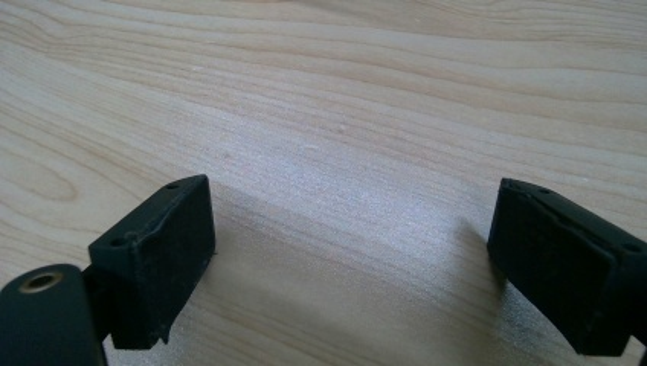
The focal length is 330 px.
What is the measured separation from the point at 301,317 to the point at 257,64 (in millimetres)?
97

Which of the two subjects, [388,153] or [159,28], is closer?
[388,153]

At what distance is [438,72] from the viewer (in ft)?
0.431

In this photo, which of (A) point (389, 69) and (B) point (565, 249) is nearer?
(B) point (565, 249)

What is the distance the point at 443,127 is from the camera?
11.9cm

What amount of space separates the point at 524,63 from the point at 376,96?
0.064 m

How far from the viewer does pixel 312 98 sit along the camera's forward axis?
0.125 m

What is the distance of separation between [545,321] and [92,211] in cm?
13.8

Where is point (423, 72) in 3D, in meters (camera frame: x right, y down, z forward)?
(0.040, -0.044, 0.131)

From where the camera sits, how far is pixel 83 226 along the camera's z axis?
10.3cm

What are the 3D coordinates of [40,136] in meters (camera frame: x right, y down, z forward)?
(-0.101, -0.017, 0.118)

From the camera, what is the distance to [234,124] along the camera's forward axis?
12.0 centimetres

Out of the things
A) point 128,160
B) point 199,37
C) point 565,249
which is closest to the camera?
point 565,249

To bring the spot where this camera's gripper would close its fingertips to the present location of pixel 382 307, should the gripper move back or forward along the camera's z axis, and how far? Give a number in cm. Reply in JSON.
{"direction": "back", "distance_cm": 2.0}

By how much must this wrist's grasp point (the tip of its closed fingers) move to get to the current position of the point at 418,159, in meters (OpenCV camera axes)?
(0.024, -0.015, 0.001)

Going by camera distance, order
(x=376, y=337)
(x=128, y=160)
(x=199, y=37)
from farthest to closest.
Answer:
(x=199, y=37) → (x=128, y=160) → (x=376, y=337)

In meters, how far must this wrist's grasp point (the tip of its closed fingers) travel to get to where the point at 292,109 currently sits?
0.041

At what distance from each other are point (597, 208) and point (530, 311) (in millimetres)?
43

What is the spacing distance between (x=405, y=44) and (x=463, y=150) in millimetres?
54

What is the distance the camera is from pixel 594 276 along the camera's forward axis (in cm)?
5.9

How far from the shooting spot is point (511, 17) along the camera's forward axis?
0.146 meters

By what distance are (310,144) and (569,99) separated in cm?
10.1

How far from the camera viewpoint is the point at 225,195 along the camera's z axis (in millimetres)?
107

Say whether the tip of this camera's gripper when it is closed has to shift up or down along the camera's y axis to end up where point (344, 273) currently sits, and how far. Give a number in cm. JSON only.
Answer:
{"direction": "down", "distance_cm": 2.0}

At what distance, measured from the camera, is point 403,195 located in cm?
10.7

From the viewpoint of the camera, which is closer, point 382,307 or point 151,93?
point 382,307

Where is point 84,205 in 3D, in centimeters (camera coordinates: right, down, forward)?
(-7.7, 0.7, 10.6)
